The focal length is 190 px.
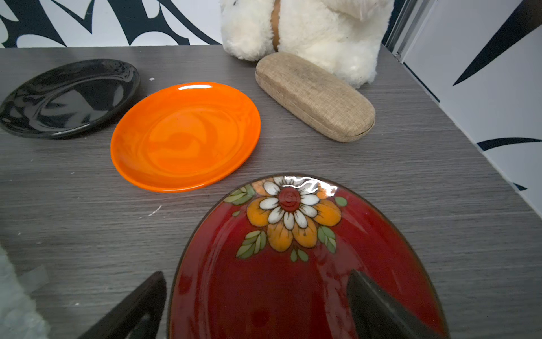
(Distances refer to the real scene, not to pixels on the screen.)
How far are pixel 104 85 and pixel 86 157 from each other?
13.0 cm

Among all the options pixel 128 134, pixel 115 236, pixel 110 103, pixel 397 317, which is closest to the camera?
pixel 397 317

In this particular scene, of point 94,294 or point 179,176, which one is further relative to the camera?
point 179,176

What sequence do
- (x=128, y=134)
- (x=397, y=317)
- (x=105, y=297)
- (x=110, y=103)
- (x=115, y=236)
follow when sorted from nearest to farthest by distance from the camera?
(x=397, y=317)
(x=105, y=297)
(x=115, y=236)
(x=128, y=134)
(x=110, y=103)

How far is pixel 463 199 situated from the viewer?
0.171m

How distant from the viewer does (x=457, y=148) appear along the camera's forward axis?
0.206 m

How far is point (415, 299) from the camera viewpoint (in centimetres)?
11.6

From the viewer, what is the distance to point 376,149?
20.5 centimetres

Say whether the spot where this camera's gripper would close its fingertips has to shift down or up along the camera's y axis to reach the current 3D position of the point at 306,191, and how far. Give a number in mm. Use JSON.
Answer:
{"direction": "up", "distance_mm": 34}

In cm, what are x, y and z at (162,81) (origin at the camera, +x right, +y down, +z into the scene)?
(-15.8, -12.6, 29.2)

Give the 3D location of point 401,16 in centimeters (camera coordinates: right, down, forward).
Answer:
(25.7, -26.8, 35.6)

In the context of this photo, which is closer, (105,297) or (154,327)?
(154,327)

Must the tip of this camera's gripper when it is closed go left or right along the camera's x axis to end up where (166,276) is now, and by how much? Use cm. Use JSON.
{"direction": "left", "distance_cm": 7.1}

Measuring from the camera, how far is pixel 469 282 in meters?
0.133

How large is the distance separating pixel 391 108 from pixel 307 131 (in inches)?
4.85

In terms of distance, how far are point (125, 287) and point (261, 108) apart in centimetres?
21.1

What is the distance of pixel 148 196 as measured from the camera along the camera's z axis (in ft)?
0.575

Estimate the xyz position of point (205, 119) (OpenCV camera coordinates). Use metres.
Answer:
(-0.071, -0.056, 0.226)

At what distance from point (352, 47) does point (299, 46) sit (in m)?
0.067

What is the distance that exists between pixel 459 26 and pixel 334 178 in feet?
1.031

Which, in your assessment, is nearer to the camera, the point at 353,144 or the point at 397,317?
the point at 397,317

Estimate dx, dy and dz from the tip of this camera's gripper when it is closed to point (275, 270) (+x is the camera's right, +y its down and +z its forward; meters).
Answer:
(0.007, 0.016, 0.039)

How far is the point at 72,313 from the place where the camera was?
4.91 inches

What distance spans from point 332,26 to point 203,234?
25.9 centimetres

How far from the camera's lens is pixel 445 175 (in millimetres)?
185

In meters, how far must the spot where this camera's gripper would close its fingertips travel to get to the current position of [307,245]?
0.057

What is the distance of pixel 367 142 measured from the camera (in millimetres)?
210
